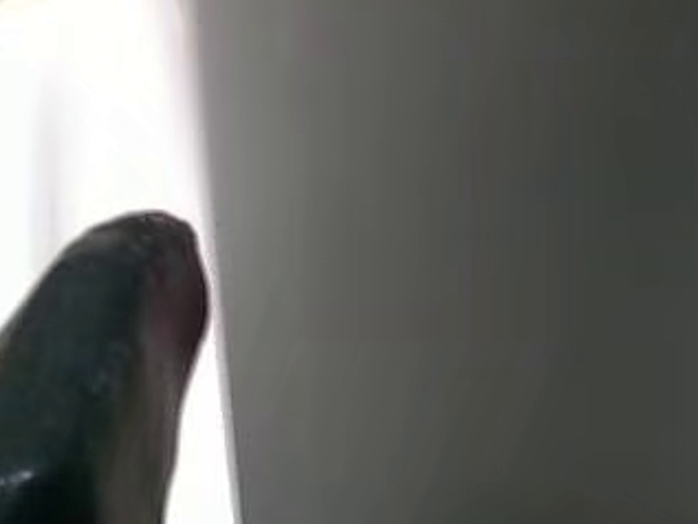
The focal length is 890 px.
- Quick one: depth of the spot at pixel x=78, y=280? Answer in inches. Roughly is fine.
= 3
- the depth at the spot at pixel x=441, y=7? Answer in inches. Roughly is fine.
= 2
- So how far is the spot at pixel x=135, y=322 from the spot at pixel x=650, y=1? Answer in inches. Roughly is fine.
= 2
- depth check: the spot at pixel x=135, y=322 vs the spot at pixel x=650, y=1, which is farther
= spot at pixel x=135, y=322
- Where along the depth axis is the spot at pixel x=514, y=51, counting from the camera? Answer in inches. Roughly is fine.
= 2
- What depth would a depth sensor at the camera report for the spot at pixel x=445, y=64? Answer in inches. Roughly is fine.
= 2
